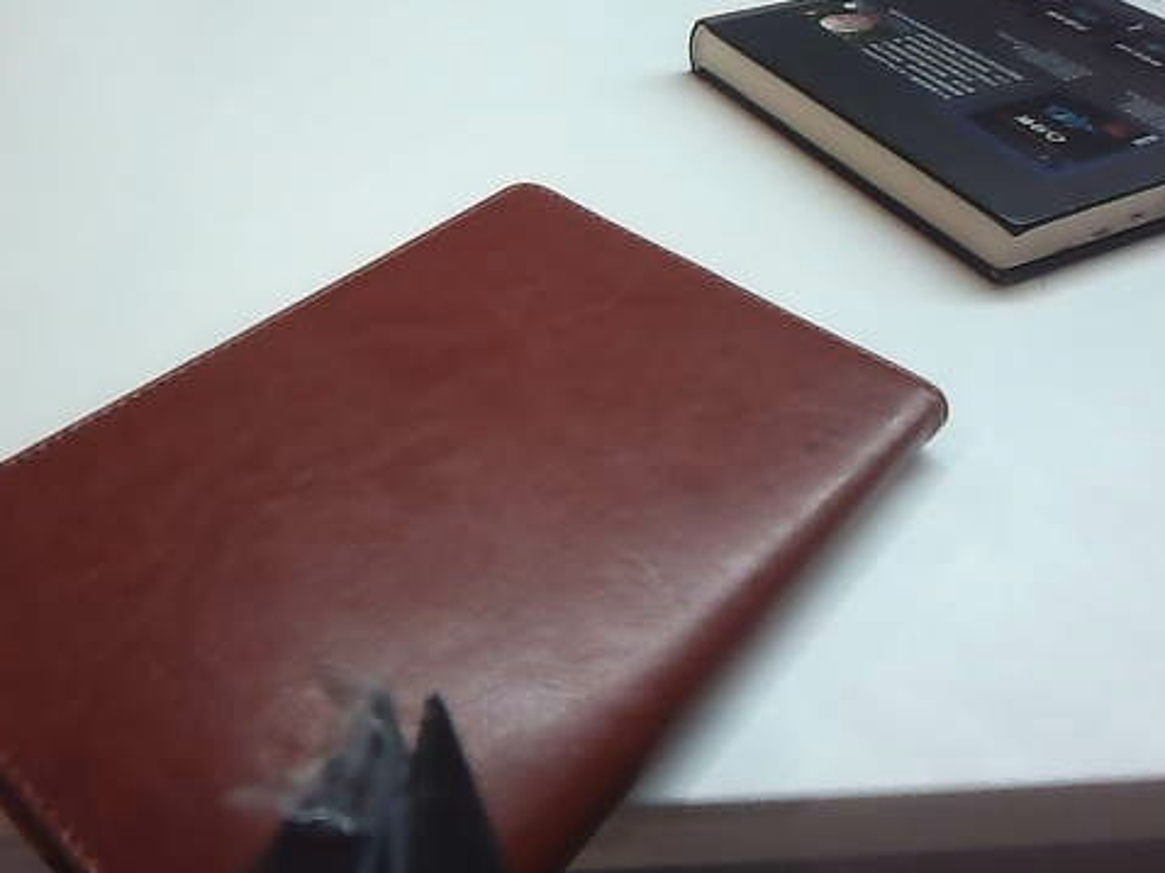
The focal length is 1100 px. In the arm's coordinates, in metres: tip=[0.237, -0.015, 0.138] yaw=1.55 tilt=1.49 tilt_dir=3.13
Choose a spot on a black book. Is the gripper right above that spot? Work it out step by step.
Black book: at (1049, 113)
Spot straight below the gripper: below the image
Error right in the image: about 0.205 m
Error up in the image: about 0.325 m
Image right, in the arm's axes = (cos(yaw), sin(yaw)) = (cos(1.55), sin(1.55)) = (0.021, 1.000)
Image up, in the arm's axes = (-sin(yaw), cos(yaw)) = (-1.000, 0.021)
Move = error right * image right + error up * image up = 0.205 * (0.021, 1.000) + 0.325 * (-1.000, 0.021) = (-0.321, 0.212) m
Goal = tip + move = (0.237, -0.015) + (-0.321, 0.212) = (-0.084, 0.197) m
Length of the move = sqrt((-0.321)^2 + 0.212^2) = 0.385 m
Lined up (within 0.02 m)? 0.385 >= 0.02, so no
